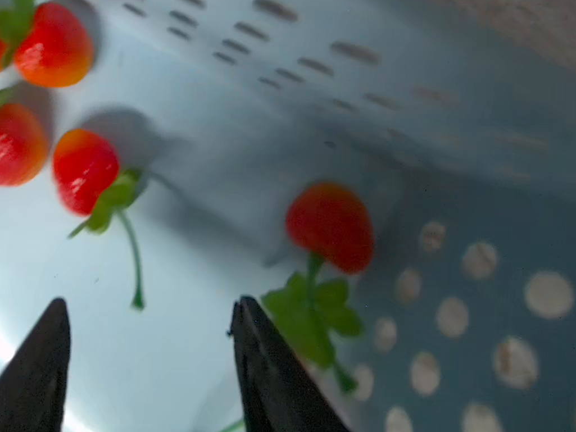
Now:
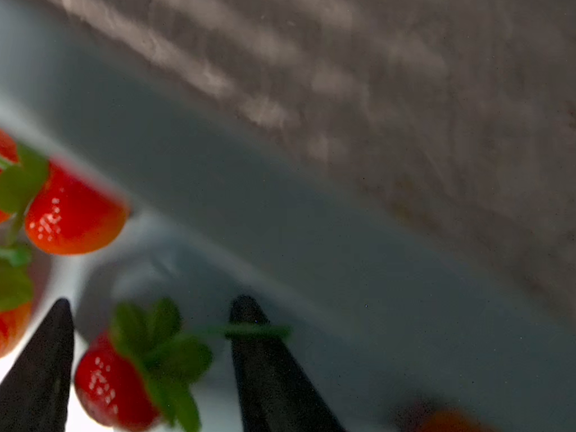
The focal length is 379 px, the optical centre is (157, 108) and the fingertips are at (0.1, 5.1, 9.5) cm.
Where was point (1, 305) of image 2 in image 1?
[6, 125]
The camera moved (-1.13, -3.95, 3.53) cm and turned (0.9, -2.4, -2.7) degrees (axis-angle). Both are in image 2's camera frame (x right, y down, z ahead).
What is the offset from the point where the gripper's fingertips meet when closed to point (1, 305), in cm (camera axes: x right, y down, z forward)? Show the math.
Same point in image 1: (6, 125)
Lens distortion: small
Corrected for the turn = (6, 125) rotated by (-0.9, 2.4, 2.7) degrees = (23, 124)
Shift in y = 124 - 305 = -181 px
Pixels from centre = 124 - 108 = 16 px
Depth = (focal length · move down - pixels from centre · move ahead) / shift = (379 · (-3.95) - 16 · 3.53) / (-181) = (-1497.05 - 56.48) / (-181) = -1553.53 / (-181) = 8.6 cm
Right of the camera ≈ -3.5 cm
Down from the camera ≈ 4.2 cm
Offset = (right, down, depth) - fingertips = (-3.5, 4.2, 8.6) - (0.1, 5.1, 9.5) = (-3.6, -0.9, -0.9) cm
Would the fingertips close on that exact spot? maybe
